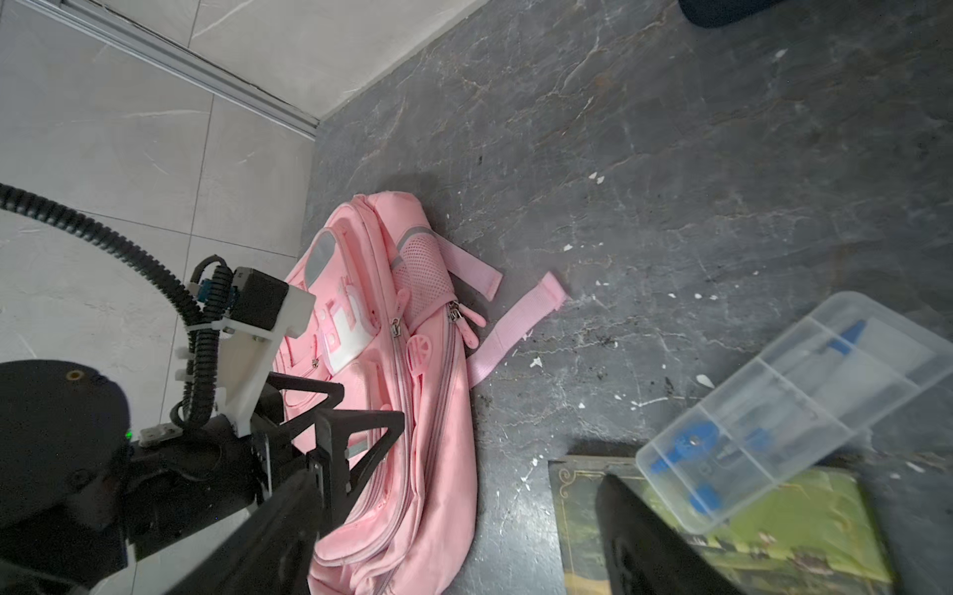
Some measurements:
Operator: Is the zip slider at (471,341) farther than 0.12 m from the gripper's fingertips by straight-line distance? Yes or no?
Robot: yes
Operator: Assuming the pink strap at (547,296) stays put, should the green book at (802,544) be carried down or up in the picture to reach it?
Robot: up
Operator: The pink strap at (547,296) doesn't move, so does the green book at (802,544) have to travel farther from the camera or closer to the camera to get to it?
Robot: farther
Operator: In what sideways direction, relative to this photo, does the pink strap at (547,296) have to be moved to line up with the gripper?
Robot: left
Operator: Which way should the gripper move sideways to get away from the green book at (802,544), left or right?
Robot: left
